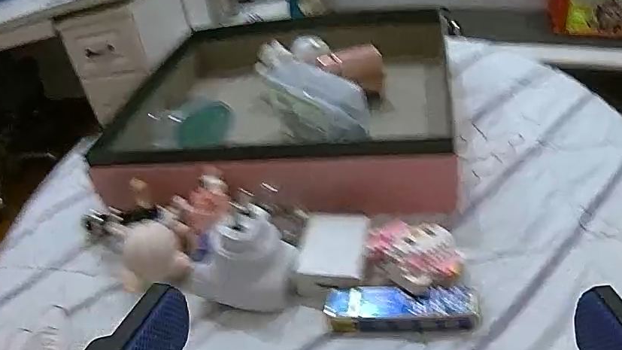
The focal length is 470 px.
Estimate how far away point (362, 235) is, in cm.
27.2
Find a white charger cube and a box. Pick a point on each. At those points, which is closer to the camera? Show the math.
White charger cube: at (335, 238), depth: about 27.1 cm
Box: at (581, 10), depth: about 115.9 cm
Depths: 27.1 < 115.9
Closer to the camera: white charger cube
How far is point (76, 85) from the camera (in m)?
1.94
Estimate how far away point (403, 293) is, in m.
0.24
